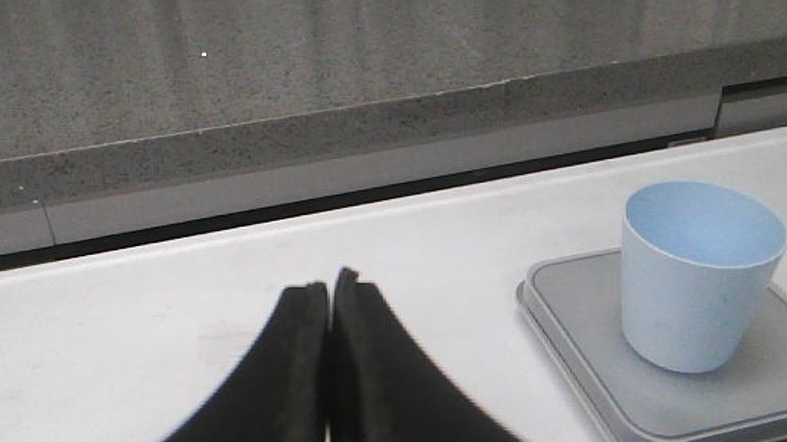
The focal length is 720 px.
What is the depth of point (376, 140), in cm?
57.8
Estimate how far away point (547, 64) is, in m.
0.604
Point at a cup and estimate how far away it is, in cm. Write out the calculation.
Location: (702, 242)
Edges: (703, 183), (703, 372)
Size in pixels = 372 - 183 = 189 px
Actual size: about 9.9 cm
Distance = focal length * actual size / size in pixels = 720 * 9.9 / 189 = 37.7 cm
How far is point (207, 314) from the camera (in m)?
0.506
